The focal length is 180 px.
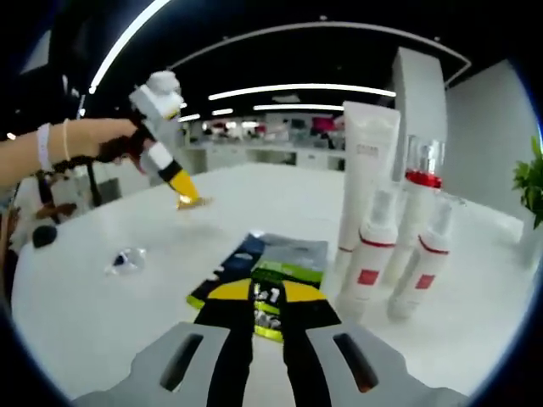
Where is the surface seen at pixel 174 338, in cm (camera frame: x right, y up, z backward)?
(-3.8, -5.5, -4.9)

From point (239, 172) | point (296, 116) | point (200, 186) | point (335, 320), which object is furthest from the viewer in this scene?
point (296, 116)

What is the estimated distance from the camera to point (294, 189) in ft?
1.703

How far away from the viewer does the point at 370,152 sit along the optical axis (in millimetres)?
148

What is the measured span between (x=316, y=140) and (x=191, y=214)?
3577 millimetres

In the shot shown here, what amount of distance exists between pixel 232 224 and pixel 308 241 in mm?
134

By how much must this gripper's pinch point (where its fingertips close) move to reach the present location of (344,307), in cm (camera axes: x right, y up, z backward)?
(5.6, -3.9, -0.6)

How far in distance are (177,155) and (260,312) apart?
132.79 inches

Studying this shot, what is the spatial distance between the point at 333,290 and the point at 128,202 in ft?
1.760

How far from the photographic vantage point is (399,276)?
0.155 metres

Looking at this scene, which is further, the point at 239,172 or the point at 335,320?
the point at 239,172

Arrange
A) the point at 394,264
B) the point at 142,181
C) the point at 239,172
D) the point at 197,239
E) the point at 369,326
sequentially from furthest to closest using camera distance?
the point at 142,181, the point at 239,172, the point at 197,239, the point at 394,264, the point at 369,326

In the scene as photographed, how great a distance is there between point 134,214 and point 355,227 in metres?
0.430

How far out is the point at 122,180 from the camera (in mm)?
1401

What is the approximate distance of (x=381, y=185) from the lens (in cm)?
10.6

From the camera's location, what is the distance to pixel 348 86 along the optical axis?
2963 millimetres

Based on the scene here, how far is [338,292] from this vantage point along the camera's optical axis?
0.538 feet

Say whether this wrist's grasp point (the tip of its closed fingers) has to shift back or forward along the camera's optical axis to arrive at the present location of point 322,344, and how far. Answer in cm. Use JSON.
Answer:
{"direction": "back", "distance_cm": 7.7}

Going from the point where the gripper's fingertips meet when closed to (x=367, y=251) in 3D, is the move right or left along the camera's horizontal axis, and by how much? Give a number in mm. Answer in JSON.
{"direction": "right", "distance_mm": 58}

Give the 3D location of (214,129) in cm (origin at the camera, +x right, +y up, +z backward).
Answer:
(-129.3, 172.1, -382.4)

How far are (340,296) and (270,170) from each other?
69.9cm

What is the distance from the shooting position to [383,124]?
5.37 inches

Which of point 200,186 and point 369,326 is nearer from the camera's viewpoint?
point 369,326

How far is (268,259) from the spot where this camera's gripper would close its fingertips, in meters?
0.091

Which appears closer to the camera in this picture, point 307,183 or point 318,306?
point 318,306

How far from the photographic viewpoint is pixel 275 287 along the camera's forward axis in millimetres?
171

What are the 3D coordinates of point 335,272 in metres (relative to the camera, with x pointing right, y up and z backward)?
(0.079, -0.083, -0.193)
